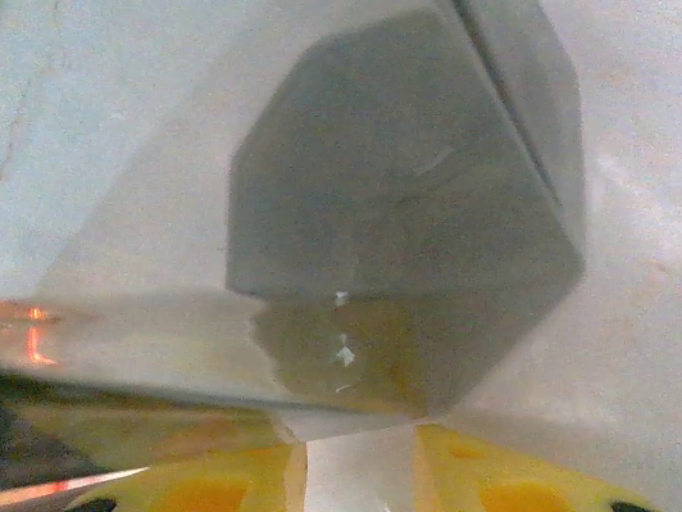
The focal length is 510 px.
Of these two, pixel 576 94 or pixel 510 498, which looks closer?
pixel 510 498

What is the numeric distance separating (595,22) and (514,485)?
8.3 centimetres

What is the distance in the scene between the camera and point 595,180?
0.291 feet

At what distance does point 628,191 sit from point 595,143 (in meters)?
0.011

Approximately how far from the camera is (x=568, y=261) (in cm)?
8.9

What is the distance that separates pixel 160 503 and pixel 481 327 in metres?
0.062

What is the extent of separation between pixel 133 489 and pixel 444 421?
58 millimetres

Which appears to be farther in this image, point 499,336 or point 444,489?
point 499,336

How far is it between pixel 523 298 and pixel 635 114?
0.123 ft

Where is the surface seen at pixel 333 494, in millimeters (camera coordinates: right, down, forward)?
(-2, 52, 108)

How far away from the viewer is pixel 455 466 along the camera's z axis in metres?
0.072

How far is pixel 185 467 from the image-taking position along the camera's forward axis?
7.2 centimetres

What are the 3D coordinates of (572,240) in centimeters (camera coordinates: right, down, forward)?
(4.1, -0.3, 8.9)

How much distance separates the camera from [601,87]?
9.1 cm

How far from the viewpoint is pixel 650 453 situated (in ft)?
0.259

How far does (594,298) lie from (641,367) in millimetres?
13

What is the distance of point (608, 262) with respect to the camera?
0.283ft

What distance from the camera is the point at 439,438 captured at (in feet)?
0.266

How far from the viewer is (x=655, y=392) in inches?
3.14

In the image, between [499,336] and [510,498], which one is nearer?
[510,498]

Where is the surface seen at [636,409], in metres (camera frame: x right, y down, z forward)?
(0.049, 0.025, 0.081)
